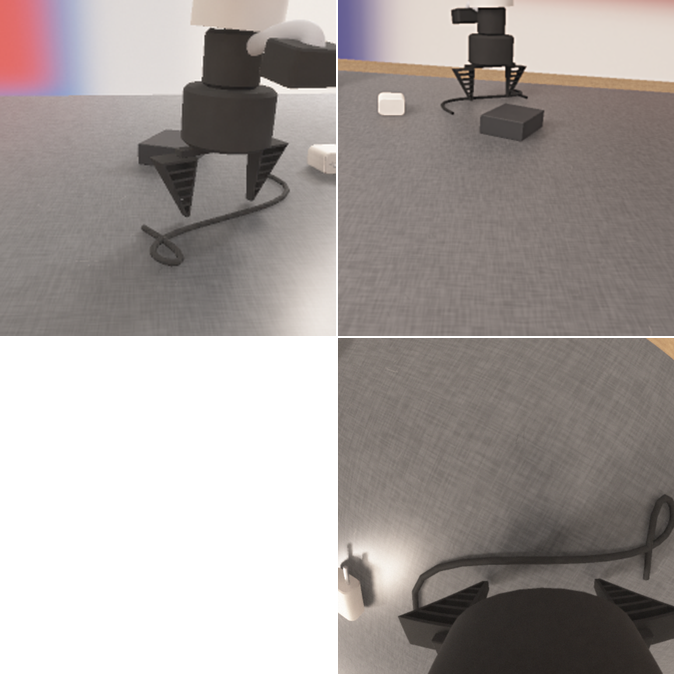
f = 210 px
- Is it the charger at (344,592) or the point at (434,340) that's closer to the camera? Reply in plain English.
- When the charger at (344,592) and the point at (434,340) are compared by distance to the camera, the closer is the point at (434,340).
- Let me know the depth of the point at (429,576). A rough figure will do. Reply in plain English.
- Along the camera's viewing axis, the point at (429,576) is 13 cm out.
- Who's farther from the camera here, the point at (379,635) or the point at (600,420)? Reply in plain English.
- Between the point at (379,635) and the point at (600,420), the more distant from the lens is the point at (379,635).
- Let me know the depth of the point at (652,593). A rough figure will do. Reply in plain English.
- The point at (652,593) appears at a camera distance of 12 cm.
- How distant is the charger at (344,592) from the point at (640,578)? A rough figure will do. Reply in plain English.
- The estimated distance from the charger at (344,592) to the point at (640,578) is 22 cm.
